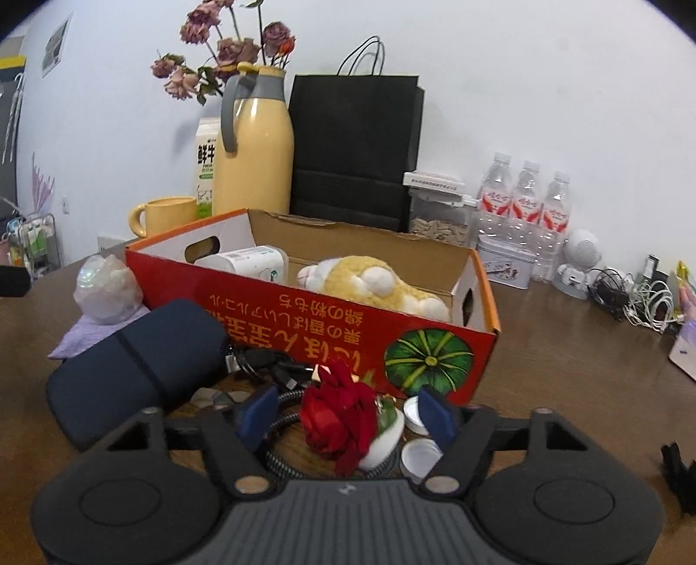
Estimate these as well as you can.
1. How far is the spot at pixel (345, 443) to the white bottle at (243, 260)? [inches] Use a full sentence.
As the crow flies, the spot at pixel (345, 443) to the white bottle at (243, 260) is 7.0 in.
2. How far from the camera would you say the spot at pixel (245, 265) is? [inches] Use a full sentence.
The depth of the spot at pixel (245, 265) is 10.2 in.
3. Depth-wise, how much farther is the spot at pixel (296, 260) than the white bottle at (243, 260)? [inches] Use a full sentence.
Behind the white bottle at (243, 260), at a greater camera distance, sits the spot at pixel (296, 260), by 7.5 in.
4. From where the camera is, is the navy pouch at (130, 370) the more distant one compared to the red cardboard box at (304, 321)? (yes/no)
No.
